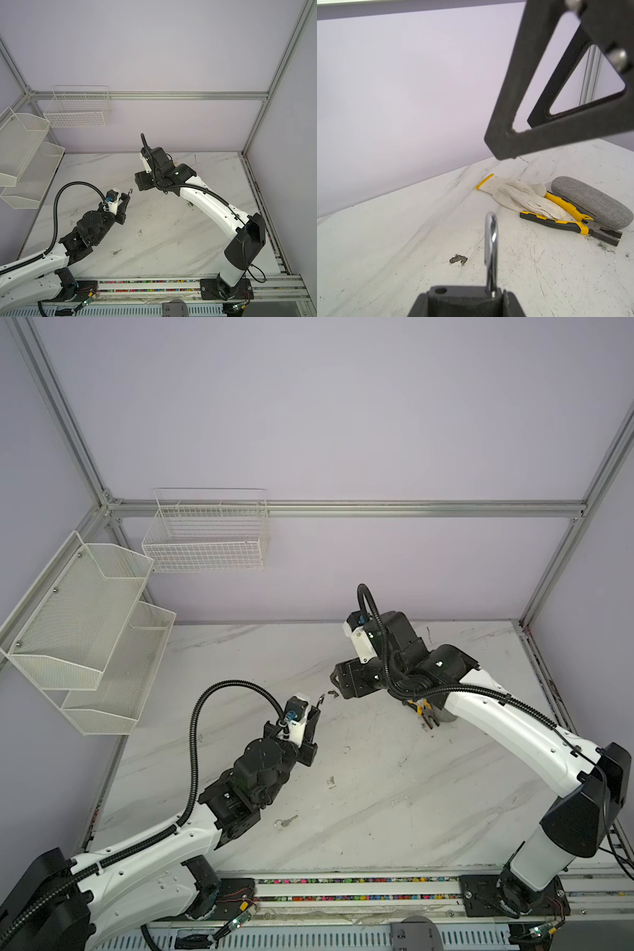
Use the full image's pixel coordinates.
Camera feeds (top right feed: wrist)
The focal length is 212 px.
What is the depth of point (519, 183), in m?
0.511
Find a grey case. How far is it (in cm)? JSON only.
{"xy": [592, 200], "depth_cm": 40.9}
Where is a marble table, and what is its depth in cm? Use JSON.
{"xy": [334, 294], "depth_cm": 34.9}
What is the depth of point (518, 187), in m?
0.505
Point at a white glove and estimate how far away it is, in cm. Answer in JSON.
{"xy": [520, 197], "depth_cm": 46.7}
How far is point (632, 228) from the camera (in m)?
0.395
